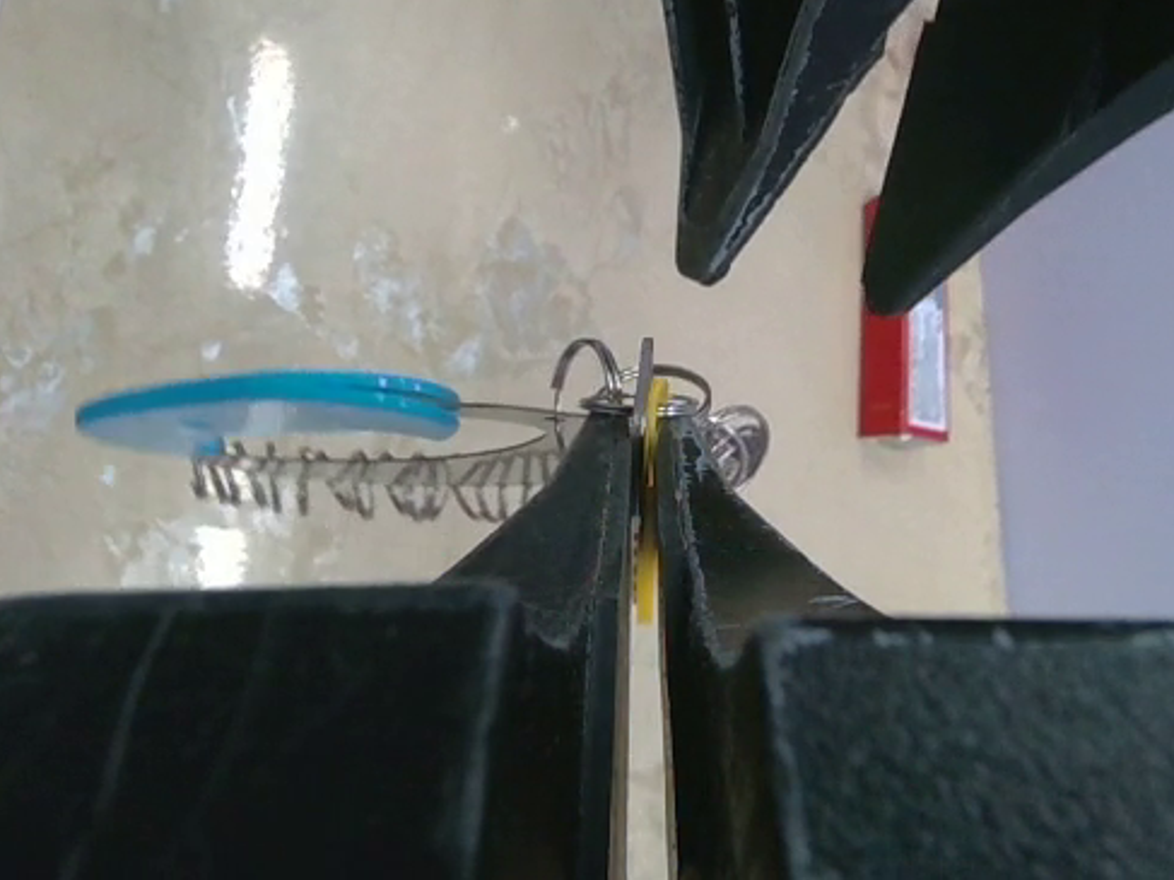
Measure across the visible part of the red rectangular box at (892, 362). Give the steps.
Physical size: about 6.1 cm
Edge pixels: (861, 362), (946, 362)
Size in the image = 946 - 861 = 85 px
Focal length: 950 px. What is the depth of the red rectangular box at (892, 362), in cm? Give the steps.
Distance = focal length * physical size / size in the image = 950 * 6.1 / 85 = 68.2 cm
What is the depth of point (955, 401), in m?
0.758
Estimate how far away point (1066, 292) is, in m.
0.743
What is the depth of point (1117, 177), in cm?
72.1
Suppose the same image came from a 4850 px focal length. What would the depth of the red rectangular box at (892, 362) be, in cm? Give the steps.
Distance = focal length * physical size / size in the image = 4850 * 6.1 / 85 = 348.1 cm
